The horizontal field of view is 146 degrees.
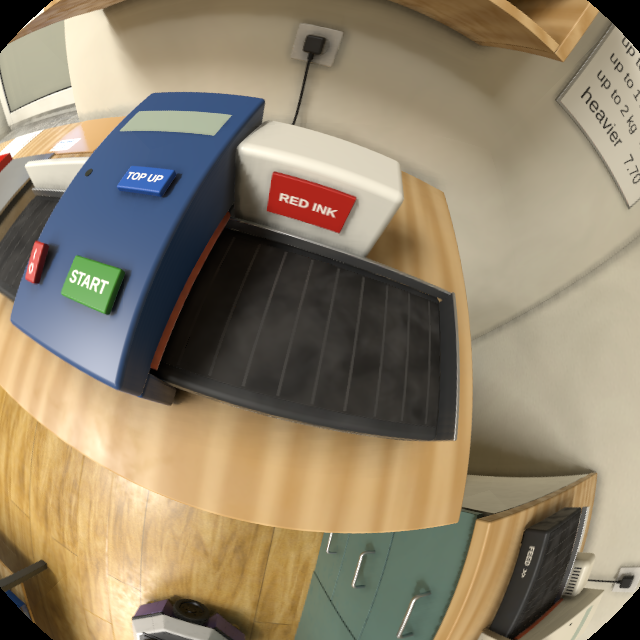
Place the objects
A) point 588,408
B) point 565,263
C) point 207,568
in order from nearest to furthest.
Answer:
1. point 588,408
2. point 565,263
3. point 207,568

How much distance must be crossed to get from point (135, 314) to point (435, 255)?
15.42 inches

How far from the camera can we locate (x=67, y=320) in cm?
9.4

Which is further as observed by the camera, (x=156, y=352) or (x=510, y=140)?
(x=510, y=140)

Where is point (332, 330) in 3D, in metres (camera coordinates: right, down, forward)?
(0.010, 0.008, 0.199)

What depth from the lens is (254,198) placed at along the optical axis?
0.19 meters

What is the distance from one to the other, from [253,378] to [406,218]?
35.5 centimetres

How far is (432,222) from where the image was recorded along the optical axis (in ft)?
1.31

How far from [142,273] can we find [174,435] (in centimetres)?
14.8

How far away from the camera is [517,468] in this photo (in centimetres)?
61.7

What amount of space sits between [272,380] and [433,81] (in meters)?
0.57

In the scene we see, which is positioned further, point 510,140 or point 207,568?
point 207,568

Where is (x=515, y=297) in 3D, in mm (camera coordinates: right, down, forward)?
(764, -88, 772)

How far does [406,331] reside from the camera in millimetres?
218

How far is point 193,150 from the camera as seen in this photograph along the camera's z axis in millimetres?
130

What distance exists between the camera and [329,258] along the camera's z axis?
0.23 m

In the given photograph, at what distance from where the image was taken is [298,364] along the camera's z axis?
0.18 m

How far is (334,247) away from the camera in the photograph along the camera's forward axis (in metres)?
0.22

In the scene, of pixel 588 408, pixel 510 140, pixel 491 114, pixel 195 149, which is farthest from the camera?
pixel 588 408

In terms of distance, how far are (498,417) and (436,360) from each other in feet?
3.14

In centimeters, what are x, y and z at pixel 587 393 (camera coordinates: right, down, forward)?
(86.2, 23.7, 45.0)

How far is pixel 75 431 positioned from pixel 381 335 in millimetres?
314

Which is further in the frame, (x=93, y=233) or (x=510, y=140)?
(x=510, y=140)
